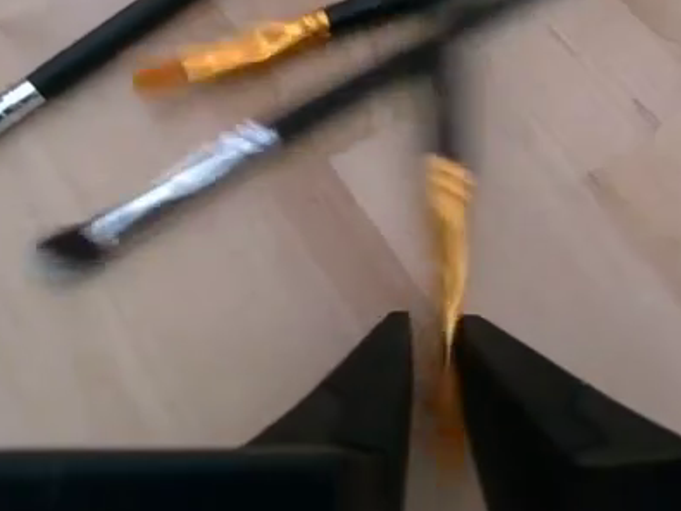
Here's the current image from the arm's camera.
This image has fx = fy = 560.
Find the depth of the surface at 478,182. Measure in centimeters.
11 centimeters
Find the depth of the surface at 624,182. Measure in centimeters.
11 centimeters
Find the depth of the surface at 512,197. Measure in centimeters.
11 centimeters
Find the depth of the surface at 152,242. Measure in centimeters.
10 centimeters
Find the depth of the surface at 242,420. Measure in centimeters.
9 centimeters
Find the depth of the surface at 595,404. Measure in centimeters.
7 centimeters
